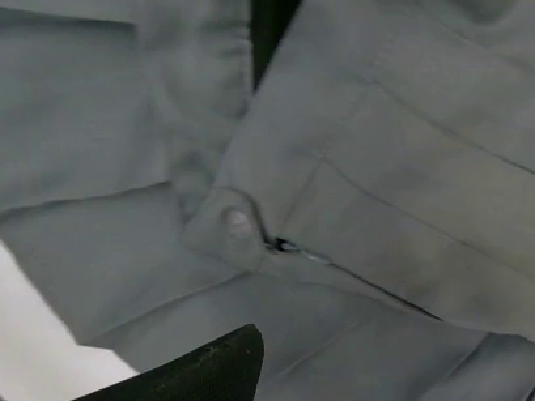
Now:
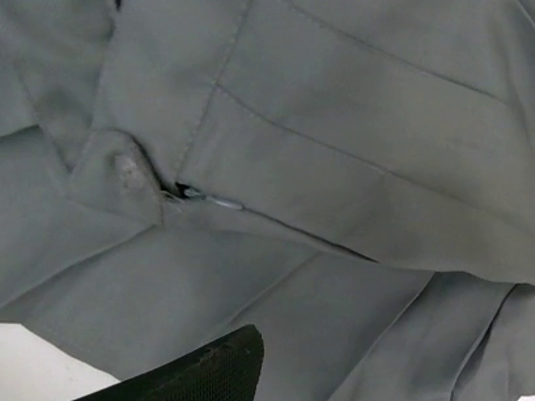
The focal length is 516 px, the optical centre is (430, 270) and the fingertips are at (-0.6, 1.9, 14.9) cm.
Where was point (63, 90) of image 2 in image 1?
[196, 155]
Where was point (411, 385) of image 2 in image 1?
out of view
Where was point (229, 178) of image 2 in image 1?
[322, 236]
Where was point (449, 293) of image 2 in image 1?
[498, 356]
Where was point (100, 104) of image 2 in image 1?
[224, 168]
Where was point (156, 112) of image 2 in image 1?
[269, 178]
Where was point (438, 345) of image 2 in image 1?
out of view
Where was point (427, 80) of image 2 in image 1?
[498, 165]
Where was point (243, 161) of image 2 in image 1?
[336, 223]
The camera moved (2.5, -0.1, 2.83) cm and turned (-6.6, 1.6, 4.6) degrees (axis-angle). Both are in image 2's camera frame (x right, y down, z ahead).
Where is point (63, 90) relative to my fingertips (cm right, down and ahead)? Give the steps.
Match in image 1: (196, 155)
Lens distortion: small
Corrected for the turn = (196, 155) rotated by (6.6, -1.6, -4.6) degrees = (159, 110)
Disparity in x = 159 - 63 = 96 px
Pixels from centre = 159 - 430 = -271 px
Depth = (focal length × move right - pixels from centre × move ahead) / disparity = (516 × 2.5 - (-271) × 2.83) / 96 = (1290 - (-766.93)) / 96 = 2056.93 / 96 = 21.4 cm
Right of the camera ≈ -15.5 cm
Down from the camera ≈ -7.6 cm
Offset = (right, down, depth) - fingertips = (-15.5, -7.6, 21.4) - (-0.6, 1.9, 14.9) = (-14.9, -9.5, 6.5) cm
Would the fingertips close on that exact spot? no
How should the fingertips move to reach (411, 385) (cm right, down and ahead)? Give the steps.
Match in image 1: out of view, so can't triangulate
Depth ≈ 33.3 cm
Right of the camera = (x - centre x) × depth / focal length = (411 - 430) × 33.3 / 516 = -1.2 cm
Down from the camera = (y - centre y) × depth / focal length = (385 - 270) × 33.3 / 516 = 7.4 cm
Offset = (right, down, depth) - fingertips = (-1.2, 7.4, 33.3) - (-0.6, 1.9, 14.9) = (-0.6, 5.5, 18.4) cm
Would the fingertips close on that exact spot? no
